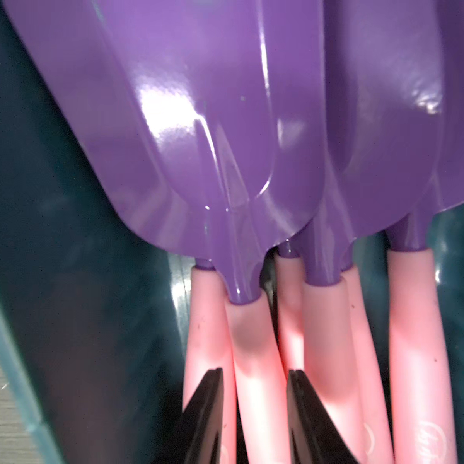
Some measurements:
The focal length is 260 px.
Quick sanity check: is the purple shovel at pixel (187, 89) closer than 3.9 centimeters to the end effector tips?
no

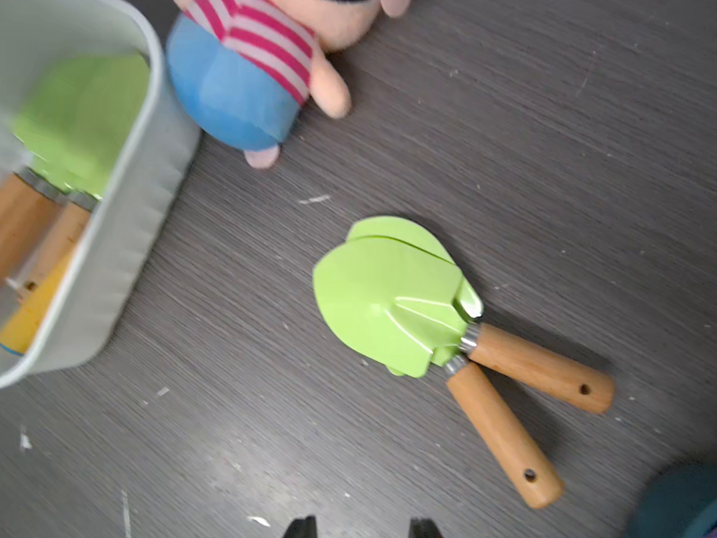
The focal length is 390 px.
Quick sanity check: is the white tray at pixel (37, 17) closer than 89 centimeters to the end effector tips?
yes

